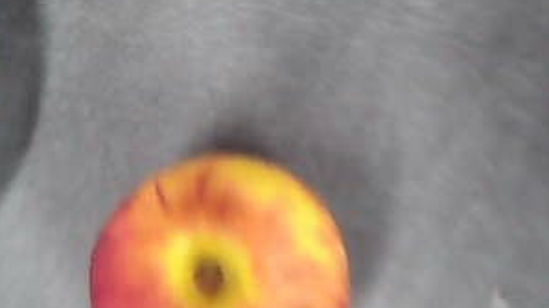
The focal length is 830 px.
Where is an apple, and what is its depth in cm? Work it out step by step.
Location: (220, 264)
Opposite edges: (91, 287), (349, 287)
Size in pixels = 349 − 91 = 258 px
Actual size ≈ 6.5 cm
Distance from the camera = focal length × actual size / size in pixels = 830 × 6.5 / 258 = 20.9 cm
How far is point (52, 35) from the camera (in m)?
0.28
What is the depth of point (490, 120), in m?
0.27
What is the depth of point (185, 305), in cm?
20.6
